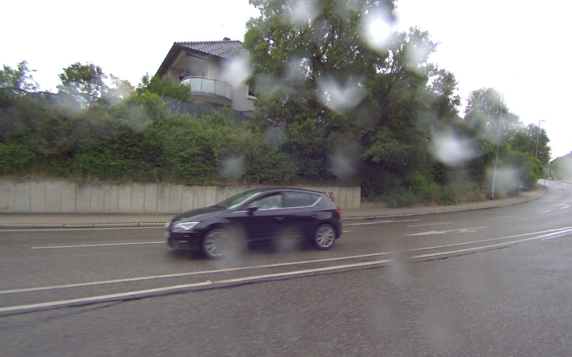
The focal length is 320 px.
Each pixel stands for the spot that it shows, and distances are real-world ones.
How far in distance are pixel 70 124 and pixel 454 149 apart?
24.0m

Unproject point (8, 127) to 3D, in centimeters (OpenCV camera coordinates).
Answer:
(-1065, -188, 1275)

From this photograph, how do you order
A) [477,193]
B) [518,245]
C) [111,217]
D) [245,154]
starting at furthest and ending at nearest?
[477,193], [245,154], [111,217], [518,245]

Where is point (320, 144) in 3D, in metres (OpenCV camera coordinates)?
(1.76, -1.69, 16.68)

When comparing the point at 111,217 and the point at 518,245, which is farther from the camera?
the point at 111,217

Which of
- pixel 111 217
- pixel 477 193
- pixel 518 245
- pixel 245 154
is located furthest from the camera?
pixel 477 193

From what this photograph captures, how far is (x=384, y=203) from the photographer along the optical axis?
1989cm

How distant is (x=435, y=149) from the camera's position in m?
23.7

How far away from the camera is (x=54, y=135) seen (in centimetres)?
1304

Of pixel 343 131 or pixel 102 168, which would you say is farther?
pixel 343 131

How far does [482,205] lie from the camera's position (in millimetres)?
22513

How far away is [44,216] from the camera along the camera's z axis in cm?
1211

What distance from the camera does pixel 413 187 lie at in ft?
68.4

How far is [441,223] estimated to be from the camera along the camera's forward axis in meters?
13.3

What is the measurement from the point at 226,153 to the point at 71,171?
6248mm

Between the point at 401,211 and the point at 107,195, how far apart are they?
14492 millimetres

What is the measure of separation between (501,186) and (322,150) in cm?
2349

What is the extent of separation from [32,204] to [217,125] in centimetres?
825

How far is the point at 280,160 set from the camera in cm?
1659

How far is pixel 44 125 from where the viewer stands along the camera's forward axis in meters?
12.9

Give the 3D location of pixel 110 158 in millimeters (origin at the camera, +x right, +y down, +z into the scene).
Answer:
(-7111, -776, 13389)

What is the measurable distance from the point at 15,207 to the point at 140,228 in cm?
514

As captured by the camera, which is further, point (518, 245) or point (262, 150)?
point (262, 150)
